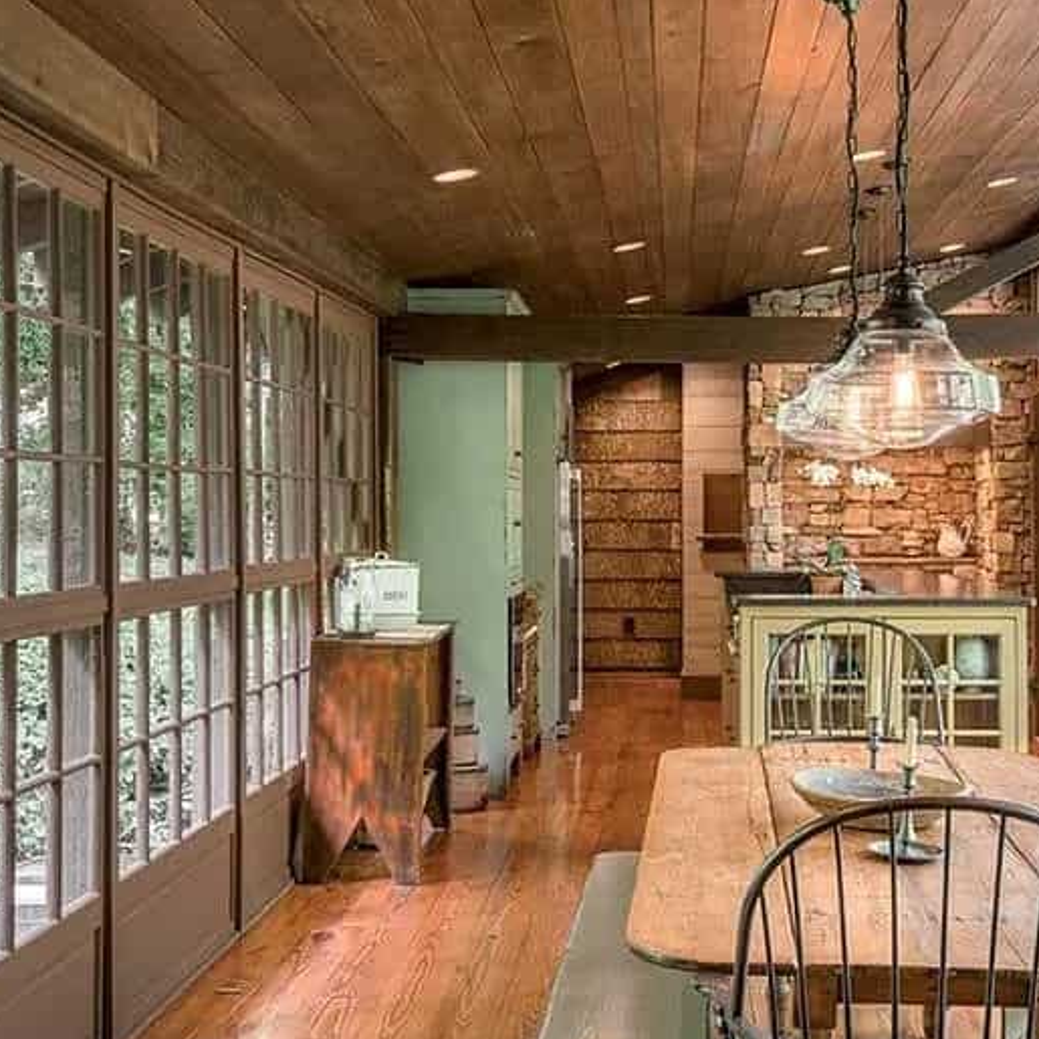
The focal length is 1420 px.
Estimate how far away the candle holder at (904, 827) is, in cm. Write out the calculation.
Opposite edges: (903, 763), (903, 864)
True size ≈ 18.8 cm
Size in pixels = 864 − 763 = 101 px
Depth = focal length × true size ÷ size in pixels = 1420 × 18.8 ÷ 101 = 264.3 cm
